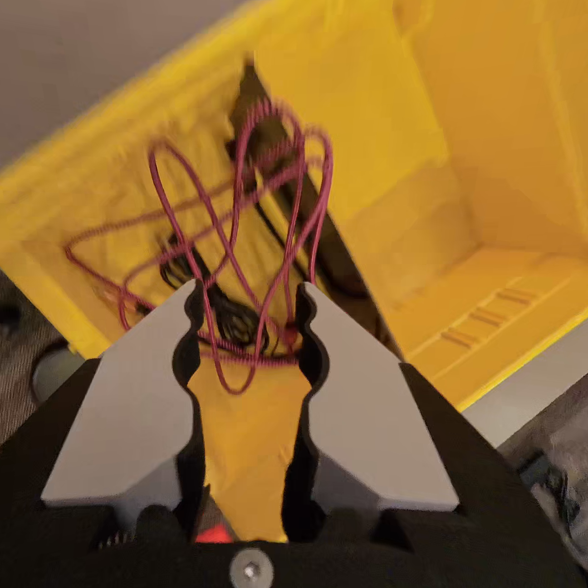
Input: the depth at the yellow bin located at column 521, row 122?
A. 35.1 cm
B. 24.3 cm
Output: B. 24.3 cm
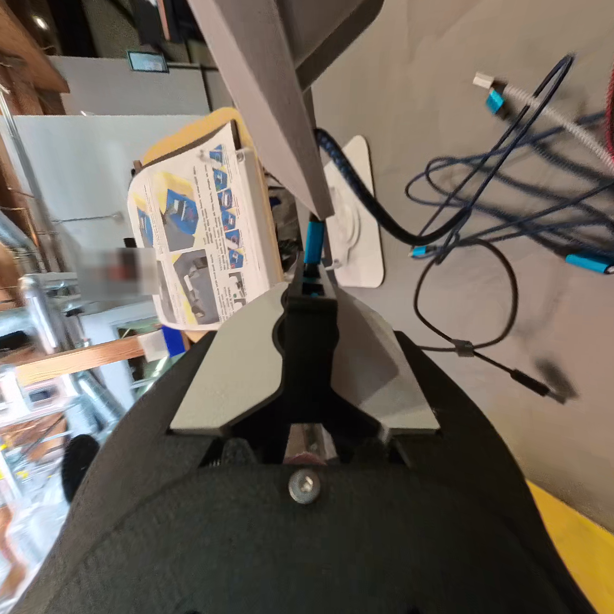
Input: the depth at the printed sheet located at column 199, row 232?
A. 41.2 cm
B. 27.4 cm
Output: A. 41.2 cm
